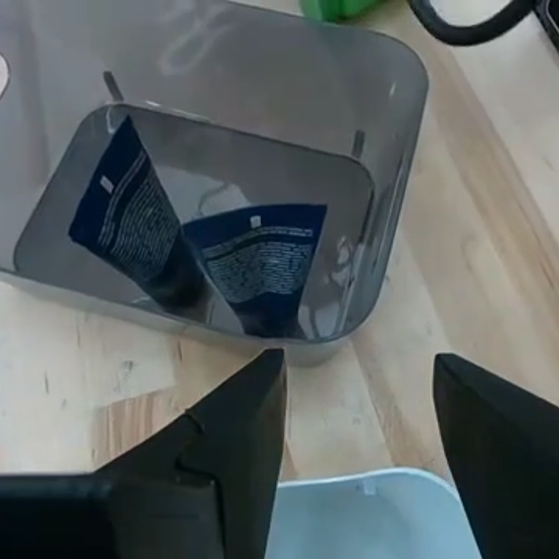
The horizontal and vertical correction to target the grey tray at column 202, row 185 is 72 millimetres to the left and 12 millimetres up.
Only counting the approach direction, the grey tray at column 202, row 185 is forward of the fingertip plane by 181 millimetres.
